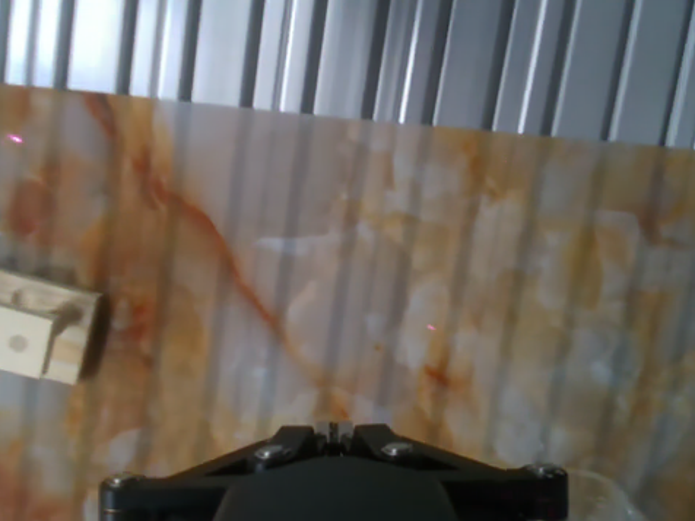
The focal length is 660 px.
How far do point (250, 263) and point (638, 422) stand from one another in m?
0.297

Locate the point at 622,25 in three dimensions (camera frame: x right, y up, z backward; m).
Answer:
(0.180, 0.154, -0.433)

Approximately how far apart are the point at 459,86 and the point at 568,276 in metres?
0.150

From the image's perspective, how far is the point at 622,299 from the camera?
0.460 meters

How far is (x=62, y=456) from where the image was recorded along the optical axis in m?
0.463

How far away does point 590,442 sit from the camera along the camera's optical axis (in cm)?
47.5

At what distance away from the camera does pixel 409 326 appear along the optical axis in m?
0.458

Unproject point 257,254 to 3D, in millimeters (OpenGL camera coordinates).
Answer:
(-61, 4, -448)

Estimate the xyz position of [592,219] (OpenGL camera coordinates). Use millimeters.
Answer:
(167, 28, -451)

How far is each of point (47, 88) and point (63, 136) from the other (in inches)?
1.25

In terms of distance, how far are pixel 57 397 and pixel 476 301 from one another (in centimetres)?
29.6

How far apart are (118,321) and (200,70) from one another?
0.177m

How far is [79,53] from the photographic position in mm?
427

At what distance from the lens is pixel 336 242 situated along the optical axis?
448mm

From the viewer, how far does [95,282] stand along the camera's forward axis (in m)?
0.447

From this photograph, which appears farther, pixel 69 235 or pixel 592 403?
pixel 592 403

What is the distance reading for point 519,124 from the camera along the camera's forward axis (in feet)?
1.446

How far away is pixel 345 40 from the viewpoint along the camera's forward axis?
0.430m

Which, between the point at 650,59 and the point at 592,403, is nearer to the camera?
the point at 650,59

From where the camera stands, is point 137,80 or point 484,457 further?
point 484,457

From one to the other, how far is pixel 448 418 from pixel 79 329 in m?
0.259
